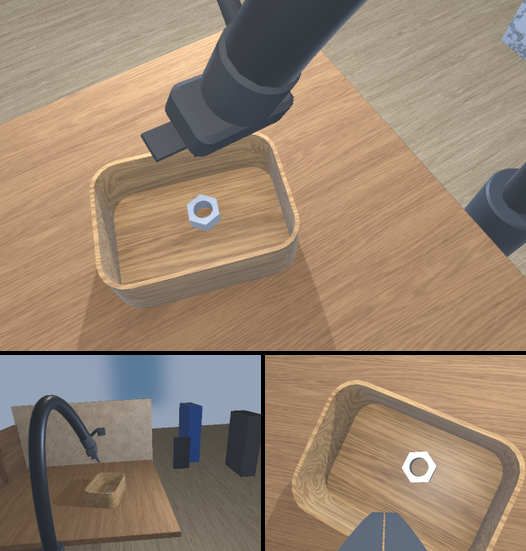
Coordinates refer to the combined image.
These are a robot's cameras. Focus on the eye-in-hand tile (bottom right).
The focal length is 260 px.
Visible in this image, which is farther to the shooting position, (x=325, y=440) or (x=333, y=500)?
(x=333, y=500)

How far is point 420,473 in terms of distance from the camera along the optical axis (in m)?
0.345

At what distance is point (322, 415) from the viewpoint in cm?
29.5

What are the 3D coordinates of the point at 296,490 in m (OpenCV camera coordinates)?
(-0.114, 0.043, 0.293)

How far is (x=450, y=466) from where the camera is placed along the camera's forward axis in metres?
0.338

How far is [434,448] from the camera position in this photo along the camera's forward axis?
0.344m

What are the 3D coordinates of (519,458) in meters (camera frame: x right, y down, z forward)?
(0.120, 0.005, 0.248)

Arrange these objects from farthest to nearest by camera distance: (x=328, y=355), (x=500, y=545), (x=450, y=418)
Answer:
(x=328, y=355)
(x=500, y=545)
(x=450, y=418)

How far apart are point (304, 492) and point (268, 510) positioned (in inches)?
4.87

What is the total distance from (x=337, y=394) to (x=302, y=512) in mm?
189

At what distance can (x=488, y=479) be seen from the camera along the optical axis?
327mm

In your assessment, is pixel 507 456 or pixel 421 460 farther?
pixel 421 460

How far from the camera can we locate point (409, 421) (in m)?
0.355

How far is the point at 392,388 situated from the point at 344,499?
174mm

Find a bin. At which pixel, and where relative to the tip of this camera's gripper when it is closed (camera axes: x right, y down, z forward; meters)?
(375, 480), offset (-0.022, 0.002, 0.207)

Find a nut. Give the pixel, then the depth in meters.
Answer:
(410, 462), 0.329 meters

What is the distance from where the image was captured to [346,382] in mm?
293

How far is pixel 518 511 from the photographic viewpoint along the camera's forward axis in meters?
0.319

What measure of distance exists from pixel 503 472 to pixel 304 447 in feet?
0.930
